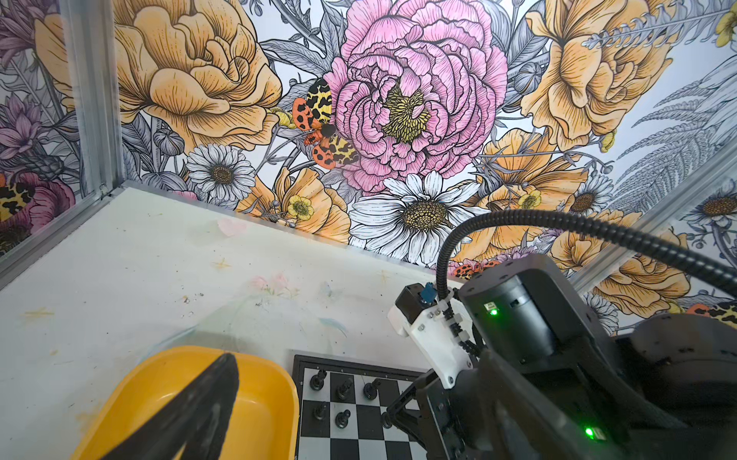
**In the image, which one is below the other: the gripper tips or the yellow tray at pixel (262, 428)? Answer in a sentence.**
The yellow tray at pixel (262, 428) appears below the gripper tips in the image.

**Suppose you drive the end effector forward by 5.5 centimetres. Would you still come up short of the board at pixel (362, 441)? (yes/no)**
Yes.

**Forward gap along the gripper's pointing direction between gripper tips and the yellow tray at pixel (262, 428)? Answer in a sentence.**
The remaining forward travel before the fingers are even with the yellow tray at pixel (262, 428) is 102 millimetres.

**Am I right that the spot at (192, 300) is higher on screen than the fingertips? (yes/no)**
Yes.

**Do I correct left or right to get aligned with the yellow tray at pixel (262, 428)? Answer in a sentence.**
To reach the yellow tray at pixel (262, 428), the hand has to go left.

